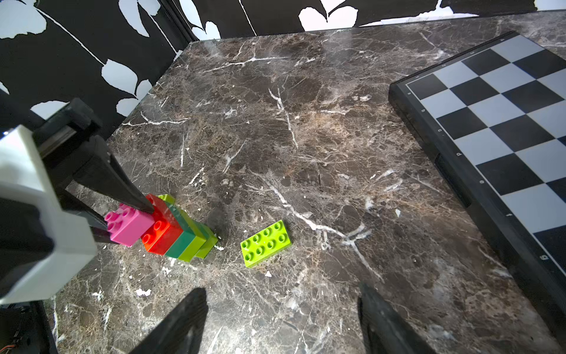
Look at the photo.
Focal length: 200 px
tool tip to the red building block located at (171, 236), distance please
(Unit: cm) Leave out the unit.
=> 16.3
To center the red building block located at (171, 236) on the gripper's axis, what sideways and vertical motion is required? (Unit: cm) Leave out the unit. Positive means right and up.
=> [-11.7, -5.4]
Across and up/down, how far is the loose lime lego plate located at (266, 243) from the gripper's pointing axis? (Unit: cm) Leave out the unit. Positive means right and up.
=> [-1.9, -8.9]
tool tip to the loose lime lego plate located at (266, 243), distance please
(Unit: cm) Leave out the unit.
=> 15.9
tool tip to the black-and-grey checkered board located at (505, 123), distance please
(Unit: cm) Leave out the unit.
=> 26.6
